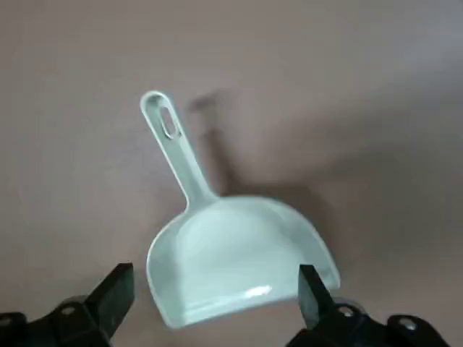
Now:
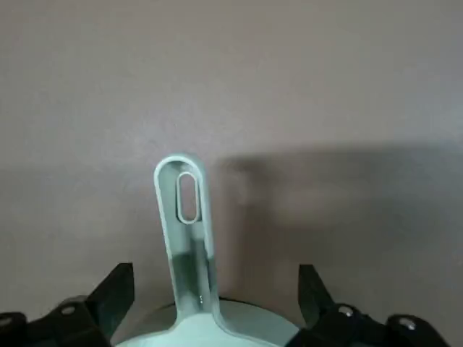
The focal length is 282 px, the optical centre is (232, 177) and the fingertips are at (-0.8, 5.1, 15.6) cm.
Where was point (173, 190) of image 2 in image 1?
[157, 117]
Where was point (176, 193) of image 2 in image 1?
[160, 120]
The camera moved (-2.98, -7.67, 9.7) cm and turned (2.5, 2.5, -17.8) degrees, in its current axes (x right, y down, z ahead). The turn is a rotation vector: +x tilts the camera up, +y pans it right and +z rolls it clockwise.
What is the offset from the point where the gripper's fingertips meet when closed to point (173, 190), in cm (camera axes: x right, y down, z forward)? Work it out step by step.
Same point in image 1: (157, 117)
Lens distortion: small
Corrected for the turn = (157, 117) rotated by (-2.5, -2.5, 17.8) degrees = (165, 107)
Parallax in y = 107 - 190 = -83 px
Pixels from centre = 107 - 177 = -70 px
Depth = (focal length * move down - pixels from centre * move ahead) / parallax = (282 * (-7.67) - (-70) * 9.7) / (-83) = (-2162.94 - (-679)) / (-83) = -1483.94 / (-83) = 17.9 cm
Right of the camera = (x - centre x) * depth / focal length = (173 - 232) * 17.9 / 282 = -3.7 cm
Down from the camera = (y - centre y) * depth / focal length = (190 - 177) * 17.9 / 282 = 0.8 cm
Offset = (right, down, depth) - fingertips = (-3.7, 0.8, 17.9) - (-0.8, 5.1, 15.6) = (-2.9, -4.3, 2.3) cm
Would closing now pinch that exact spot? no
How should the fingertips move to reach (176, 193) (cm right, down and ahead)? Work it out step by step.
Same point in image 1: (160, 120)
Lens distortion: small
Corrected for the turn = (160, 120) rotated by (-2.5, -2.5, 17.8) degrees = (167, 111)
Parallax in y = 111 - 193 = -82 px
Pixels from centre = 111 - 177 = -66 px
Depth = (focal length * move down - pixels from centre * move ahead) / parallax = (282 * (-7.67) - (-66) * 9.7) / (-82) = (-2162.94 - (-640.2)) / (-82) = -1522.74 / (-82) = 18.6 cm
Right of the camera = (x - centre x) * depth / focal length = (176 - 232) * 18.6 / 282 = -3.7 cm
Down from the camera = (y - centre y) * depth / focal length = (193 - 177) * 18.6 / 282 = 1.1 cm
Offset = (right, down, depth) - fingertips = (-3.7, 1.1, 18.6) - (-0.8, 5.1, 15.6) = (-2.9, -4.0, 3.0) cm
Would closing now pinch that exact spot? no
